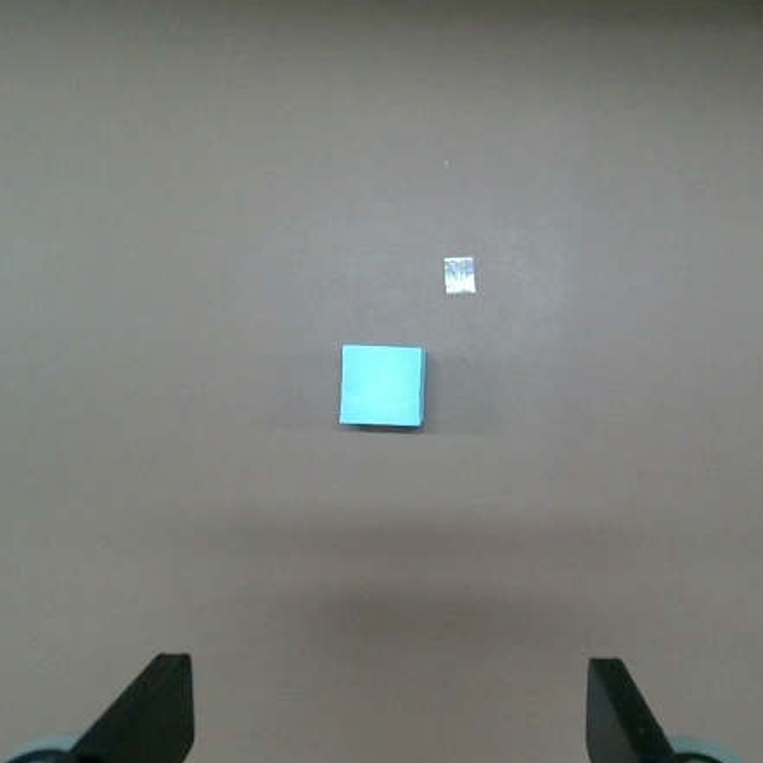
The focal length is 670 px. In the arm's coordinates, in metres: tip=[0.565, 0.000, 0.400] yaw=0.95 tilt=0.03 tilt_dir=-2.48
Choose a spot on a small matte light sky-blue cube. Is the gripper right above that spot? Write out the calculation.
Small matte light sky-blue cube: pixel (381, 376)
Going straight down, the gripper lands at: (435, 451)
Error right in the picture ≈ -0.039 m
Error up in the picture ≈ 0.066 m
Picture right, in the arm's axes = (cos(yaw), sin(yaw)) = (cos(0.95), sin(0.95)) = (0.582, 0.813)
Picture up, in the arm's axes = (-sin(yaw), cos(yaw)) = (-0.813, 0.582)
Move = error right × picture right + error up × picture up = -0.039 × (0.582, 0.813) + 0.066 × (-0.813, 0.582) = (-0.076, 0.007) m
New position = tip + move = (0.565, 0.000) + (-0.076, 0.007) = (0.489, 0.007) m
Length of the move = √((-0.076)² + 0.007²) = 0.076 m
Lined up (within 0.02 m)? 0.076 ≥ 0.02, so no
